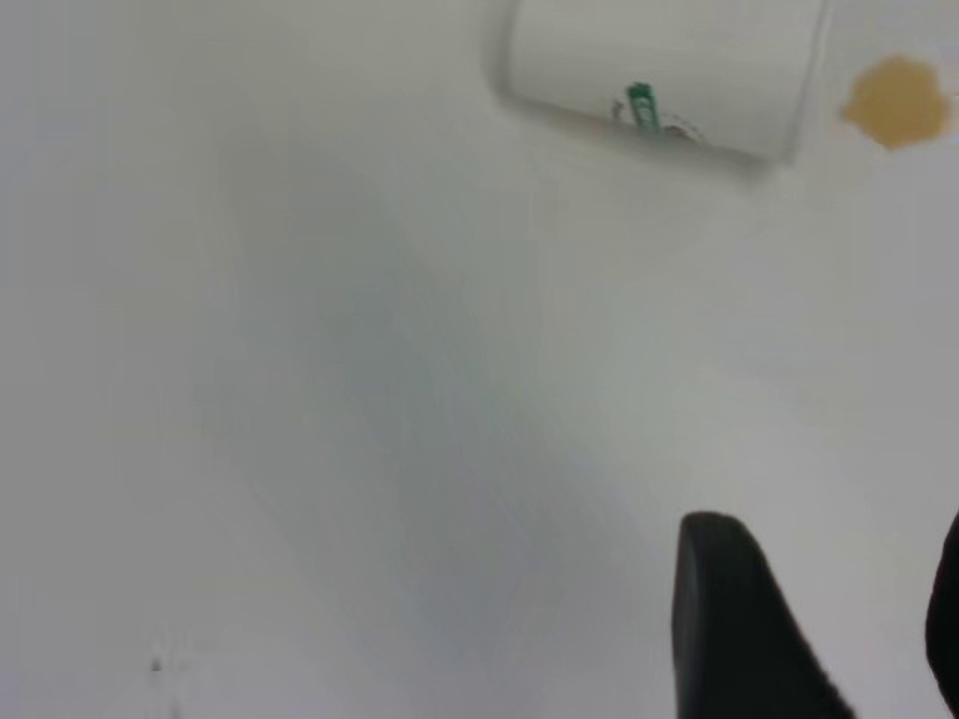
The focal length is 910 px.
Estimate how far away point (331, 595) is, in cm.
40.9
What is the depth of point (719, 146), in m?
0.41
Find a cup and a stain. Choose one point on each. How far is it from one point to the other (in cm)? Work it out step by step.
Cup: pixel (660, 75), depth ≈ 39.6 cm
Stain: pixel (895, 102), depth ≈ 42.2 cm
Offset in the image plane ≈ 11.1 cm
Depth offset = 42.2 − 39.6 = 2.6 cm
Straight-line distance = √(offset in the image plane² + depth offset²) = √(11.1² + 2.6²) = 11.4 cm
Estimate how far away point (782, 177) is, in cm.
42.2
